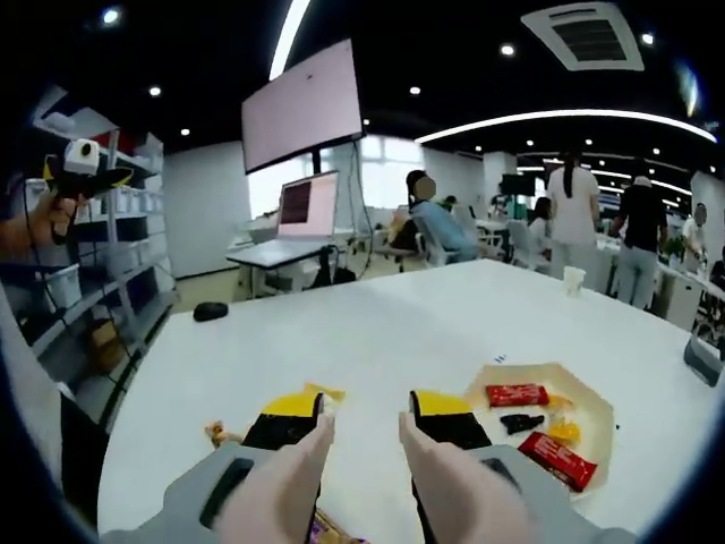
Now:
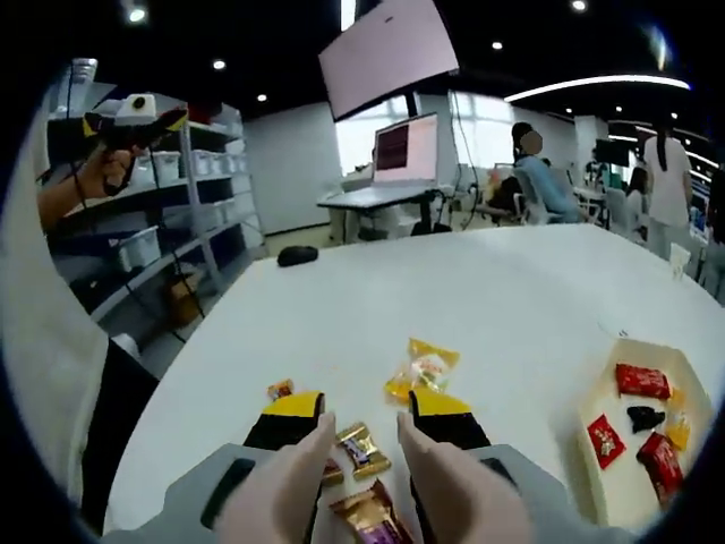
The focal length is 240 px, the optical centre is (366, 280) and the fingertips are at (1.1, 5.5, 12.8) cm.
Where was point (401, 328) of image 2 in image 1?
[299, 374]
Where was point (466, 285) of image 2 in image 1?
[355, 334]
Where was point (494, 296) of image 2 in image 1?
[379, 341]
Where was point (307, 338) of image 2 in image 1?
[227, 387]
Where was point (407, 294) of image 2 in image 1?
[304, 345]
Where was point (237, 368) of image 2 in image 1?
[175, 414]
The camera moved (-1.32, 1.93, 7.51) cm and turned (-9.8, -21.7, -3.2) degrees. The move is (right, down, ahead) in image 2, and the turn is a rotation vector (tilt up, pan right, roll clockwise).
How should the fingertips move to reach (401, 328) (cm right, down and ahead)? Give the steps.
Match in image 1: (299, 374)
Lens distortion: too large to triangulate
Estimated depth ≈ 27.1 cm
Right of the camera = (x − centre x) × depth ÷ focal length = (401 − 366) × 27.1 ÷ 240 = 4.0 cm
Down from the camera = (y − centre y) × depth ÷ focal length = (328 − 280) × 27.1 ÷ 240 = 5.4 cm
Offset = (right, down, depth) − fingertips = (4.0, 5.4, 27.1) − (1.1, 5.5, 12.8) = (2.9, -0.1, 14.3) cm
If I closed now, would that point be between the fingertips? no
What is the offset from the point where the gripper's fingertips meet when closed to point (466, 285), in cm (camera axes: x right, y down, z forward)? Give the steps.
Match in image 1: (355, 334)
Lens distortion: too large to triangulate
Estimated depth ≈ 33.9 cm
Right of the camera ≈ 15.0 cm
Down from the camera ≈ 0.7 cm
Offset = (right, down, depth) − fingertips = (15.0, 0.7, 33.9) − (1.1, 5.5, 12.8) = (13.9, -4.8, 21.1) cm
If I closed now, would that point be between the fingertips? no
